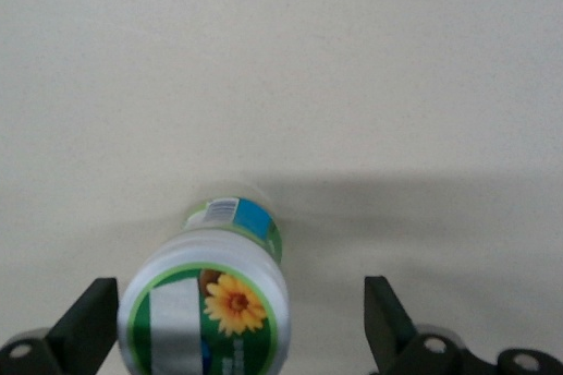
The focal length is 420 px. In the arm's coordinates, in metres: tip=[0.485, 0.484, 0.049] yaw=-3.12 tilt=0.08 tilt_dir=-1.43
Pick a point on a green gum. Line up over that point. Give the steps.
Green gum: at (208, 313)
Going straight down, the gripper lands at: (243, 280)
Offset right in the image ≈ -0.009 m
Offset up in the image ≈ 0.000 m
Image right, in the arm's axes = (cos(yaw), sin(yaw)) = (cos(-3.12), sin(-3.12)) = (-1.000, -0.022)
Image up, in the arm's axes = (-sin(yaw), cos(yaw)) = (0.022, -1.000)
Move = offset right · image right + offset up · image up = -0.009 · (-1.000, -0.022) + 0.000 · (0.022, -1.000) = (0.009, 0.000) m
Goal = tip + move = (0.485, 0.484) + (0.009, 0.000) = (0.494, 0.484) m
Distance to move = √(0.009² + 0.000²) = 0.009 m
Lined up already (within 0.02 m)? 0.009 < 0.02, so yes
